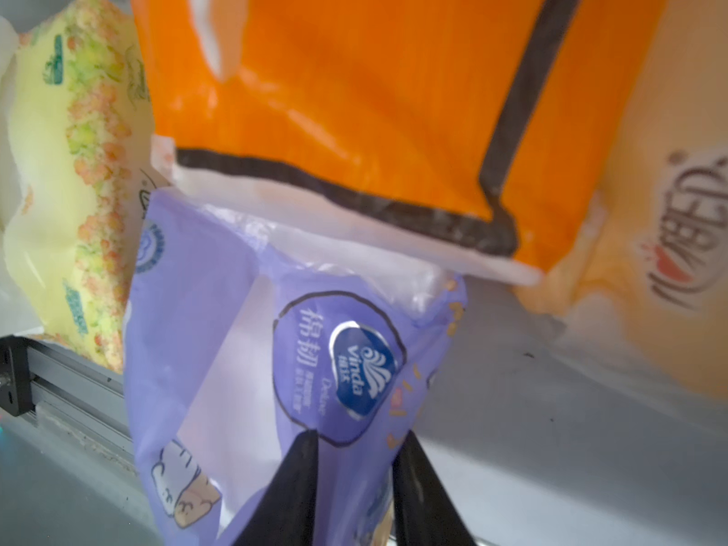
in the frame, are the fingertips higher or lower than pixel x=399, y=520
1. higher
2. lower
1. higher
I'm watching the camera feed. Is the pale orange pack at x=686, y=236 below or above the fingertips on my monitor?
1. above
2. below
1. above
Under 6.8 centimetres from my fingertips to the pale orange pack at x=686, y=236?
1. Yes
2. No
2. No
